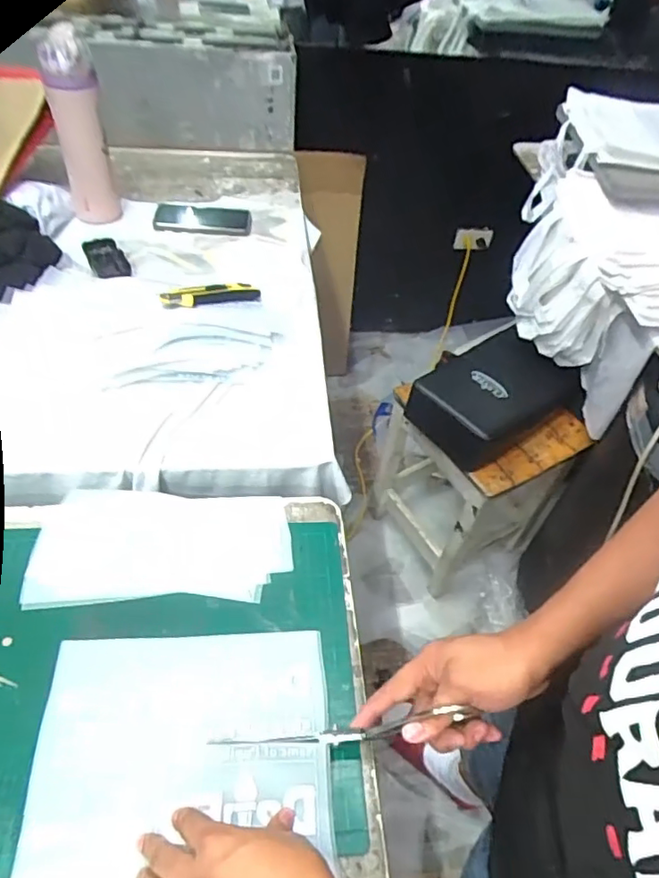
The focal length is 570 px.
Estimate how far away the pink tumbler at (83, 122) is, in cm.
90.8
